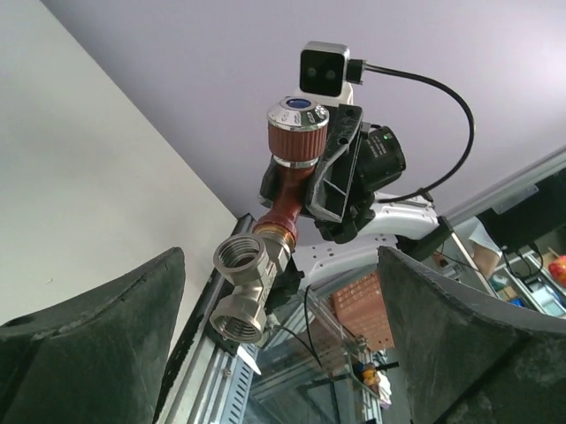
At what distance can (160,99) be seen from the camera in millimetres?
795

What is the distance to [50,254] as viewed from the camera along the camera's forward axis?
40.9 centimetres

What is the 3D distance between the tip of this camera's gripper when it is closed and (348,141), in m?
0.156

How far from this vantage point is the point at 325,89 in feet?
1.051

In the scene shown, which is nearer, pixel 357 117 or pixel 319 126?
pixel 319 126

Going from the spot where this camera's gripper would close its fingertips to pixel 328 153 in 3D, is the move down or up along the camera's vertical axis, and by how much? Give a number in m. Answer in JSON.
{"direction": "up", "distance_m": 0.063}

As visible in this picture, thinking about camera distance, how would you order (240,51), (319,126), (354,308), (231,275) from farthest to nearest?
(354,308) → (240,51) → (319,126) → (231,275)

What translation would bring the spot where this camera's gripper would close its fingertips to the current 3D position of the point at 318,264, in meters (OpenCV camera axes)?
(0.057, 0.068, 0.424)

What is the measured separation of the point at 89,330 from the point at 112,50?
0.853 metres

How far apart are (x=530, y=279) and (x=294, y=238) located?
483.0 cm

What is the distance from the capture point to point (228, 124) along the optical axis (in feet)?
2.649

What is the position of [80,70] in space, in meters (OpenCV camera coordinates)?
(-0.396, -0.275, 0.656)

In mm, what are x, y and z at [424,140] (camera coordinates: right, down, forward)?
(314, -165, 779)

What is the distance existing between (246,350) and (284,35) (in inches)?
24.52

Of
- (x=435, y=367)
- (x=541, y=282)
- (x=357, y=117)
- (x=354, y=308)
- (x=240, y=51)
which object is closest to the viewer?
(x=435, y=367)

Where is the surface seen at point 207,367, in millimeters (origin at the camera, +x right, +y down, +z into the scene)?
(-117, 232, 512)

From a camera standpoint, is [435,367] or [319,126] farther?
[319,126]

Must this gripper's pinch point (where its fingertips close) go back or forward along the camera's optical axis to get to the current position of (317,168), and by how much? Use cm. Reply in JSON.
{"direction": "forward", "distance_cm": 8.6}

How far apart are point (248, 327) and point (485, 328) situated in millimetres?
115

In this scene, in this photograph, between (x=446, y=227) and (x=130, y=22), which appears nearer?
(x=446, y=227)

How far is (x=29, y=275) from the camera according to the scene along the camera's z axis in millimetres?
376

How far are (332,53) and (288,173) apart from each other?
0.466ft

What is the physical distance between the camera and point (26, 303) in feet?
1.177

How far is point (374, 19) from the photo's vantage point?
68.1 centimetres

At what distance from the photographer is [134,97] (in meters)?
0.797

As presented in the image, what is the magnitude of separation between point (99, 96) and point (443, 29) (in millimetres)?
687

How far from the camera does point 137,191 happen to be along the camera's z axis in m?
0.600
